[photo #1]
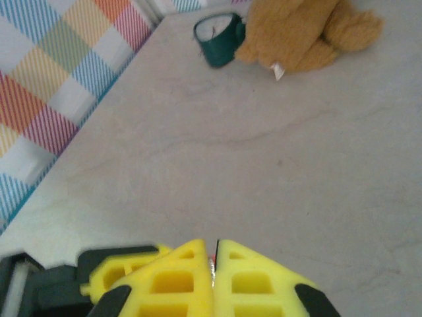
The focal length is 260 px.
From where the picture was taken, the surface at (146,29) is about 73.9 cm away.
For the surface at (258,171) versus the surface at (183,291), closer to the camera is the surface at (183,291).
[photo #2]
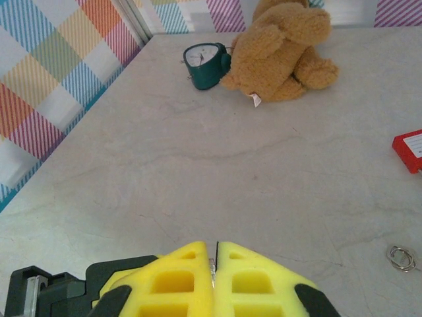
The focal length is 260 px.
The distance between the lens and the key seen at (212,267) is 7.2 cm.
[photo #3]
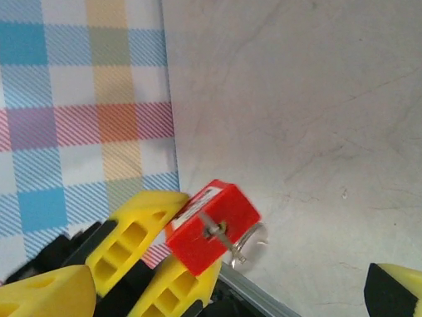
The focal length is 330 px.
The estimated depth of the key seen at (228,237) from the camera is 13.5 cm.
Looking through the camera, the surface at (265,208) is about 44.3 cm away.
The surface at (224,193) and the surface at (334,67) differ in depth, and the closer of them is the surface at (224,193).
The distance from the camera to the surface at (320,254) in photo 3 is 34.8 cm.
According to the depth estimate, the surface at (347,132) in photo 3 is 29.7 cm from the camera.
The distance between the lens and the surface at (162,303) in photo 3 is 16.4 cm.
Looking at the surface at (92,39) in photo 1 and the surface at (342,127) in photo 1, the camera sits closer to the surface at (342,127) in photo 1.
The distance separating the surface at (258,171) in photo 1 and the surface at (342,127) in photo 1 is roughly 11.0 cm.
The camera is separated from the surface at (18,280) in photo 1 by 11.9 cm.
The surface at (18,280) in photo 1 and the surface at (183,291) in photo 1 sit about 9.5 cm from each other.
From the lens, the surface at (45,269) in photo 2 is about 42.0 cm away.
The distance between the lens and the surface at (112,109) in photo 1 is 58.0 cm.
